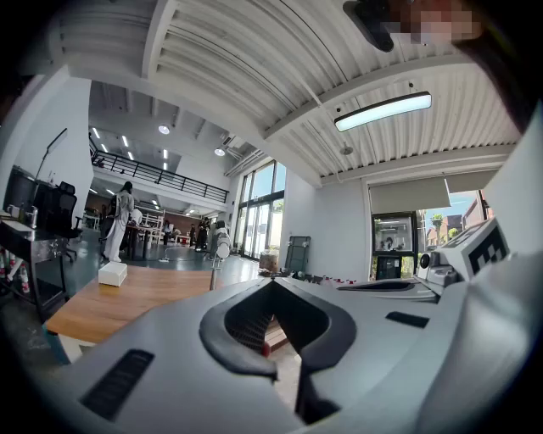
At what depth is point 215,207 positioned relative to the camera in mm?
6830

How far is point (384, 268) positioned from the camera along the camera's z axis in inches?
76.39

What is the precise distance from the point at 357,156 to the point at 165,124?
8511 mm

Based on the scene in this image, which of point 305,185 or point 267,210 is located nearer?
point 305,185

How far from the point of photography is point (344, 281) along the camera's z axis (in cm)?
231.5

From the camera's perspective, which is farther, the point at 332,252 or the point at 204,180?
the point at 204,180

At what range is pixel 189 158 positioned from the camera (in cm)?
603.0

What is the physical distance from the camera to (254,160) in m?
5.998

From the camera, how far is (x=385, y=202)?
7.341 feet

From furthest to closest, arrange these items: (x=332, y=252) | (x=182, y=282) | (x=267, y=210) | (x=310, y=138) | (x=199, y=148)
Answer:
1. (x=199, y=148)
2. (x=267, y=210)
3. (x=332, y=252)
4. (x=310, y=138)
5. (x=182, y=282)

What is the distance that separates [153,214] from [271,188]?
6.376 meters

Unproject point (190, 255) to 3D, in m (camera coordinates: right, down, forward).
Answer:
(-2.979, 1.448, 4.142)

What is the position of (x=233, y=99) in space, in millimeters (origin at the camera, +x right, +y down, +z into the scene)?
(-515, -1589, 1344)

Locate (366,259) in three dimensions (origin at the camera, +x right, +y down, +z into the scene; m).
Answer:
(1.897, 0.871, 2.140)

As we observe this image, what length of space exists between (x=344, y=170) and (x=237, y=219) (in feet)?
17.973

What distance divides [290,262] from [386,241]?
2329mm

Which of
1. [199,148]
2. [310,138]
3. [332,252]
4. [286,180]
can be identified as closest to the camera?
[310,138]

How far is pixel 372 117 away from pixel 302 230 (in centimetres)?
284.0

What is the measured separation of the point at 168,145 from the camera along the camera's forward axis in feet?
16.962

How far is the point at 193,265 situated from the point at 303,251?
2.913m

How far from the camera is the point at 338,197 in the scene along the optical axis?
112.66 inches

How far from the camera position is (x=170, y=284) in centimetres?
73.9

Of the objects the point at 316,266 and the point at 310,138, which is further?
the point at 316,266
